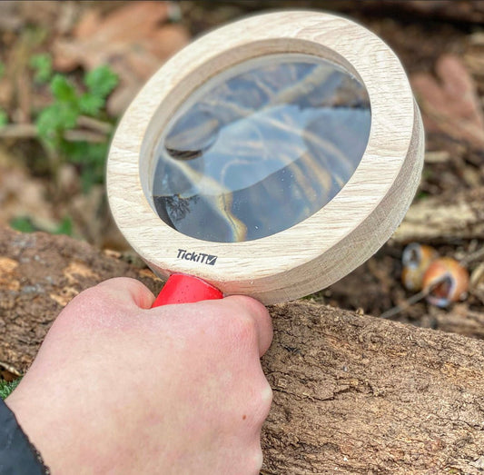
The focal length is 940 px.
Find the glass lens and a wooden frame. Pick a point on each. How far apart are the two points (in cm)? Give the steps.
Glass lens: pixel (260, 148), depth ≈ 35.9 cm
Wooden frame: pixel (314, 234), depth ≈ 29.9 cm
Gap in the image plane ≈ 3.7 cm
Depth gap = 35.9 - 29.9 = 6.0 cm
Distance = √(gap in the image plane² + depth gap²) = √(3.7² + 6.0²) = 7.0 cm
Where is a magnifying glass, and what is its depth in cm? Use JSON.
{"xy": [268, 158], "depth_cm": 35.2}
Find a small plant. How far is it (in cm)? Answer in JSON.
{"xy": [72, 117], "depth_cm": 51.5}
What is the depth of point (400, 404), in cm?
32.4
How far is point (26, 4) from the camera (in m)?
0.606
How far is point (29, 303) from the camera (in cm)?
36.3
